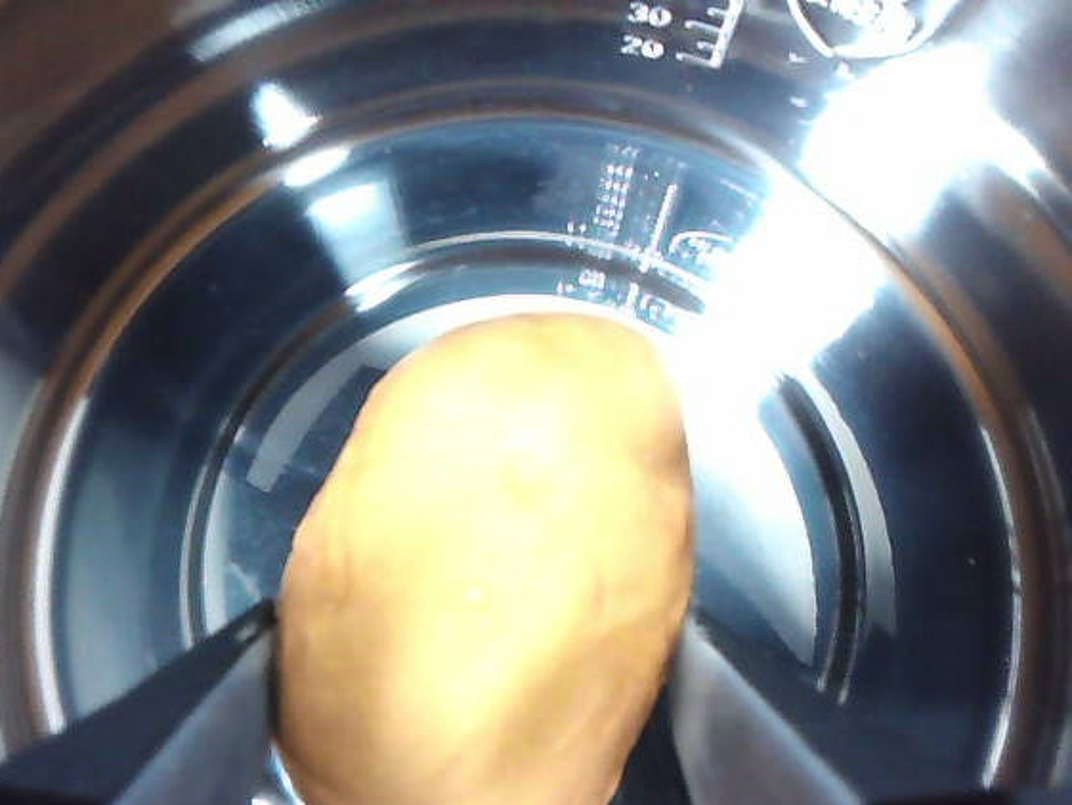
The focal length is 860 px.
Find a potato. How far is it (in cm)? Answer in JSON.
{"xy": [492, 563], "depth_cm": 11.0}
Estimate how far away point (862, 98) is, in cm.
12.5
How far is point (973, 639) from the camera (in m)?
0.143
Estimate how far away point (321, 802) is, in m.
0.116
